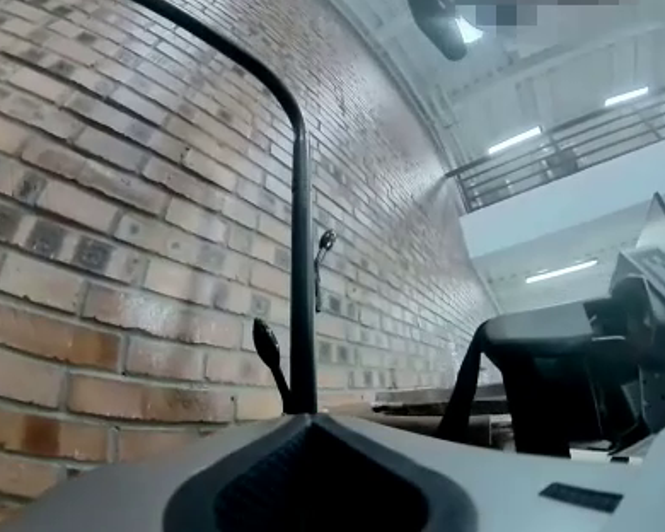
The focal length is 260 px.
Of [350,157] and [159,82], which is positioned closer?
[159,82]

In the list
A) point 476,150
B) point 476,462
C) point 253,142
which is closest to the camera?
point 476,462

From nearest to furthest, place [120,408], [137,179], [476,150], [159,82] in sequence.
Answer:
[120,408]
[137,179]
[159,82]
[476,150]

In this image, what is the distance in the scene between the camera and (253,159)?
1.944 ft

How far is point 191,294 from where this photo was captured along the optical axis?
1.244 ft

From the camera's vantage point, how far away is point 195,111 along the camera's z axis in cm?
49.0

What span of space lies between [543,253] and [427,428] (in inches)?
173.57

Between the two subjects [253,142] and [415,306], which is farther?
[415,306]

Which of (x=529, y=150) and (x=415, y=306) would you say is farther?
(x=529, y=150)

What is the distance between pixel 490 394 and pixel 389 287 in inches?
21.48

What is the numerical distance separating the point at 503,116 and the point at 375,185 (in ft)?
18.453

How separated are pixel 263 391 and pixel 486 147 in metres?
6.565

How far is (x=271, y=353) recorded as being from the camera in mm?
199

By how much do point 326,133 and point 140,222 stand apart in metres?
0.808

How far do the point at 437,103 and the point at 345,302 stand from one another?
18.201ft

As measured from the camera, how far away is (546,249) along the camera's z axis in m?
3.255

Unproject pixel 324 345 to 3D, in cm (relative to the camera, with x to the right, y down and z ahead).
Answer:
(-1.7, 18.8, 59.1)

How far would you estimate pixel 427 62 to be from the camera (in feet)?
13.135

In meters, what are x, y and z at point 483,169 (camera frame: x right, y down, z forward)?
(2.576, -1.671, 4.022)

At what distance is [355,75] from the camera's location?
1.724 metres

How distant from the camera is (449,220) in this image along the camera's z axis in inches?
107.97

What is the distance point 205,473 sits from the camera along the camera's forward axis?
5.5cm

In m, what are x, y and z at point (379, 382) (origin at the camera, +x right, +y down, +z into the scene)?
(0.145, 0.349, 0.724)
